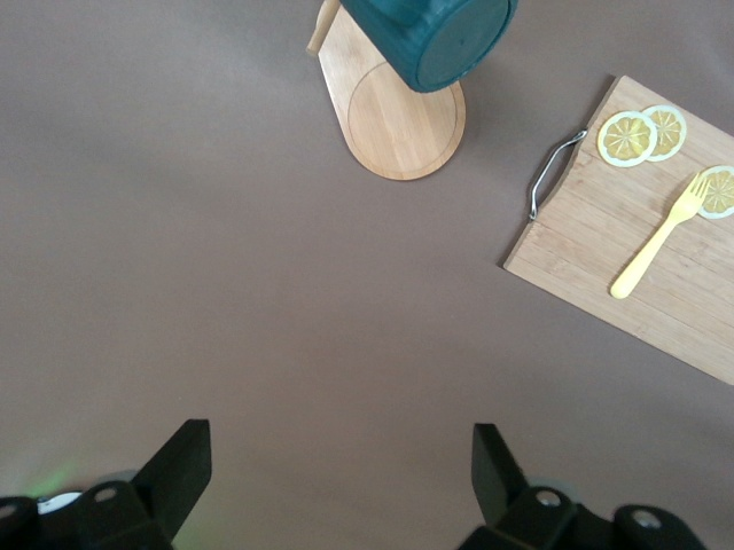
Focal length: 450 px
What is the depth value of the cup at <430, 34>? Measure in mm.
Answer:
224
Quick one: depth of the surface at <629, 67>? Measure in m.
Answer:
0.474
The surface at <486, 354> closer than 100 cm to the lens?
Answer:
Yes
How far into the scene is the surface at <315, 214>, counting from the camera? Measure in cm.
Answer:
52.8
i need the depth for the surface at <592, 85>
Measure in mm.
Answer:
480
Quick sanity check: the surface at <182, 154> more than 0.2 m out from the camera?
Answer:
Yes
